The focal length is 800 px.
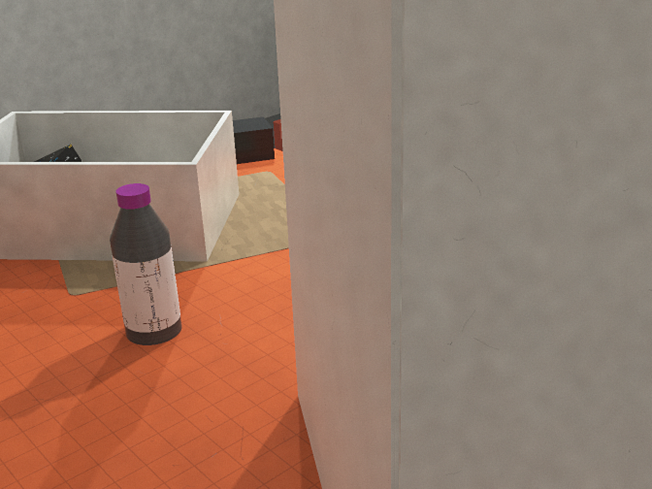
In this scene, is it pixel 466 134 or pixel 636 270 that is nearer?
pixel 466 134

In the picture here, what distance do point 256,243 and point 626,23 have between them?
73.4cm

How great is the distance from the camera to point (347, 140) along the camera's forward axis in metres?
0.351

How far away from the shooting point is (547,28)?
26.6cm

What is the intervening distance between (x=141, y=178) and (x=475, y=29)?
68.5cm

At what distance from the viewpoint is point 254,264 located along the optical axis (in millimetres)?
929

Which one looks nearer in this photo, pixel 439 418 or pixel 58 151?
pixel 439 418

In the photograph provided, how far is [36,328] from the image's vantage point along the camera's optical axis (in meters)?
0.820

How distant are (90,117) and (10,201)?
0.653 feet

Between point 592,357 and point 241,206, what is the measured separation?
786 millimetres

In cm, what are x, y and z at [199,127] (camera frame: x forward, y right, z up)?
(106.9, -16.8, 15.5)

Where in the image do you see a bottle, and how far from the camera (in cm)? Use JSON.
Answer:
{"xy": [144, 269], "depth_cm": 74.8}

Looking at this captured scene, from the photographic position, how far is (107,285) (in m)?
0.893

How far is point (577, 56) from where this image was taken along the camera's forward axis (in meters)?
0.272

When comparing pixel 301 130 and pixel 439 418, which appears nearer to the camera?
pixel 439 418

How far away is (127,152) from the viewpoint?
1095 mm

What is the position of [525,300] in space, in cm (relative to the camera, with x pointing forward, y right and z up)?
(31.2, 7.8, -2.2)

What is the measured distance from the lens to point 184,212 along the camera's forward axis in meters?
0.912
